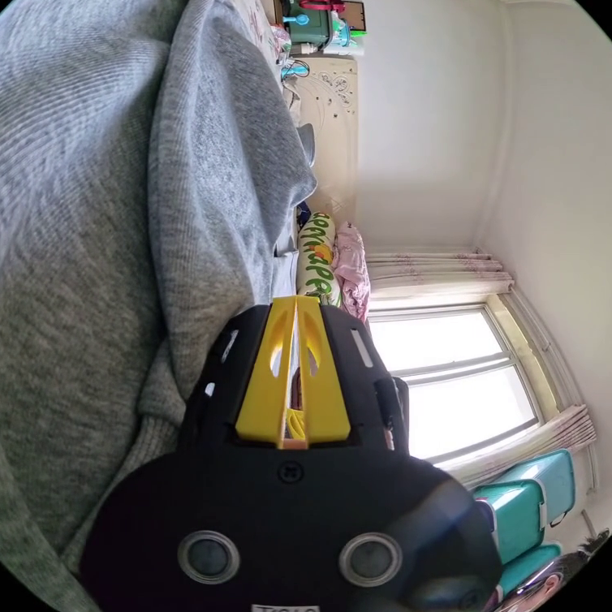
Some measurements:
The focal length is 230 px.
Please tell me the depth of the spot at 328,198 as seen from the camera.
229 centimetres
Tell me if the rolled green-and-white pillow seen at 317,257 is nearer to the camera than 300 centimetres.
Yep
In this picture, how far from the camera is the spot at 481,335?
212 centimetres
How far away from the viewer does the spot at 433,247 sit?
270 centimetres
